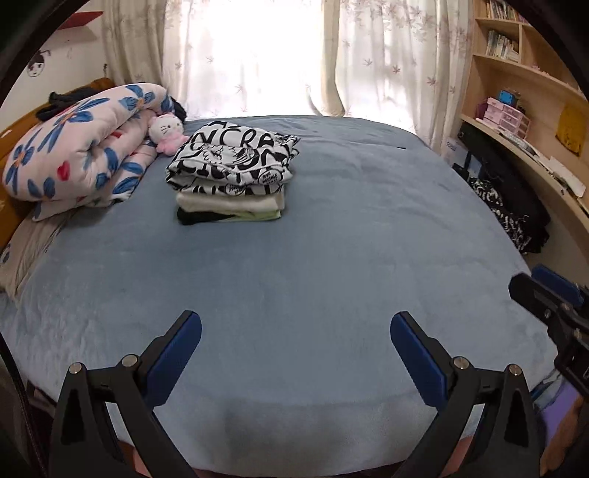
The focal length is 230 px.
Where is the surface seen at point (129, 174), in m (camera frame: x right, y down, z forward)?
(-0.592, -0.270, 0.625)

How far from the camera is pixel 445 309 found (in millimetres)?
364

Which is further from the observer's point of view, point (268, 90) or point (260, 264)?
point (268, 90)

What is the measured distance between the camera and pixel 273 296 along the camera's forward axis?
388mm

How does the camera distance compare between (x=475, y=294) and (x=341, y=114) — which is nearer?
(x=475, y=294)

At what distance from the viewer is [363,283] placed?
0.411 m

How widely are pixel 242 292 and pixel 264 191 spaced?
224 millimetres

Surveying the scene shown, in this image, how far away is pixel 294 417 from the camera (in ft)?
0.802

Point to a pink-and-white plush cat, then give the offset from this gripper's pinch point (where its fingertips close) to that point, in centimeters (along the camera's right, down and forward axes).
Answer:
[168, 132], offset (-52.7, -52.7, 62.3)

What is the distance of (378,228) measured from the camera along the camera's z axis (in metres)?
0.527

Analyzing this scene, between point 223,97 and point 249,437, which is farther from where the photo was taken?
point 223,97

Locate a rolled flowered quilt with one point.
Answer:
(81, 147)

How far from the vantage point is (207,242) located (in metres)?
0.485

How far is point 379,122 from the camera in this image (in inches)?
48.42

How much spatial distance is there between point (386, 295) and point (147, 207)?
679mm

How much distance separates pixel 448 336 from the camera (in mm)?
319

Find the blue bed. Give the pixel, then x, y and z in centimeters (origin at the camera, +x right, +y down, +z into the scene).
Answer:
(331, 257), at (7.8, 1.7, 45.6)

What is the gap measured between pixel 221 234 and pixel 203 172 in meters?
0.147

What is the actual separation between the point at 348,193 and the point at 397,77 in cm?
112.8

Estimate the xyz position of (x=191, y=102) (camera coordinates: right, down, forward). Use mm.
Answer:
(-617, -892, 1052)
